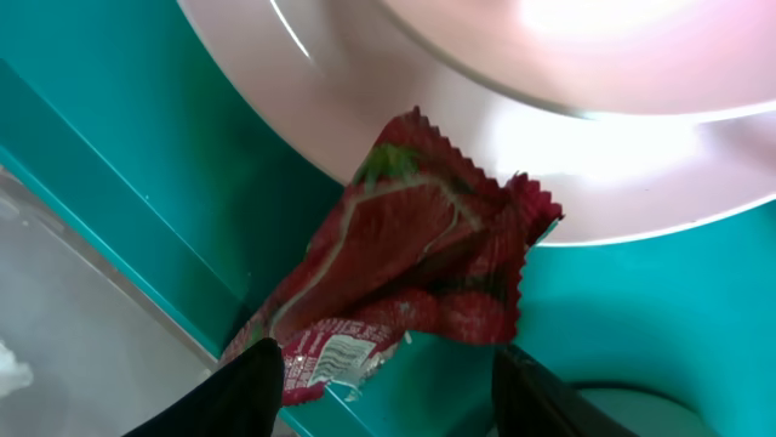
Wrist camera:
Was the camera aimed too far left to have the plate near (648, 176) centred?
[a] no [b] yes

[b]

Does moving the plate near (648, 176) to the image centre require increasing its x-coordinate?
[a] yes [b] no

[b]

